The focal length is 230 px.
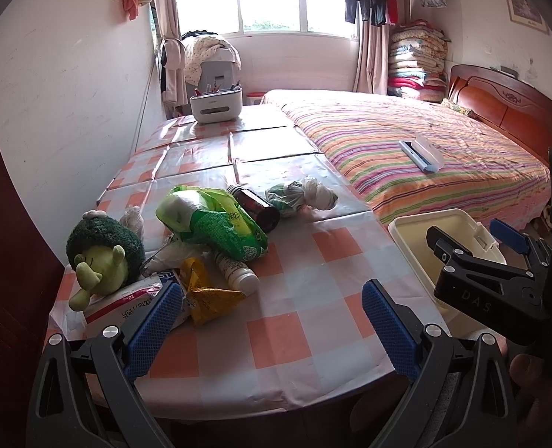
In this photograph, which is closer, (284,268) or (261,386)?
(261,386)

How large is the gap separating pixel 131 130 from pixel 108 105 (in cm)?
25.0

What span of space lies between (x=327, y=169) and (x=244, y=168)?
0.607 ft

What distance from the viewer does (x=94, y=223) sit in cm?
20.1

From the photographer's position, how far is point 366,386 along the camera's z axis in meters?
0.17

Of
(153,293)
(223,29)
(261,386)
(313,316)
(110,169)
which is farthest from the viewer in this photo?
(223,29)

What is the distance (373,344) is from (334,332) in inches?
1.79

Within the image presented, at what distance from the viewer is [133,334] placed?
0.07m

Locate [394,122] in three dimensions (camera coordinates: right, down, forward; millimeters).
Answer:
(506, -429, 804)

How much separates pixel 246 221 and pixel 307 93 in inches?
51.25

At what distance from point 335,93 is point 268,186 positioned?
128.8 centimetres

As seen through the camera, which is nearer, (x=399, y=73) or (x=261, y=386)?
(x=261, y=386)

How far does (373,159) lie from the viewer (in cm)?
51.4

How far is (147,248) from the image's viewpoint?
0.32 m

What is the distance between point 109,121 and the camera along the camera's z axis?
70.9 centimetres

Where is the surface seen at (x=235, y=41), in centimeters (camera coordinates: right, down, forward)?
(-45.5, -210.0, 197.5)

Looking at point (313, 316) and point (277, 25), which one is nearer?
point (313, 316)

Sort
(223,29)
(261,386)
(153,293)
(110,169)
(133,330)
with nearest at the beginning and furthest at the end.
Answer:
(133,330) → (261,386) → (153,293) → (110,169) → (223,29)

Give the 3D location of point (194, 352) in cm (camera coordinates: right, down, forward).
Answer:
(-8.4, 13.4, 19.9)

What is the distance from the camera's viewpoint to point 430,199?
43.5 centimetres

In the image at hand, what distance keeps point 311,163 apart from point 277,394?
0.46 metres

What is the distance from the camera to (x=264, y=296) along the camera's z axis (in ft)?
0.83

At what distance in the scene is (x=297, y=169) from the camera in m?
0.49
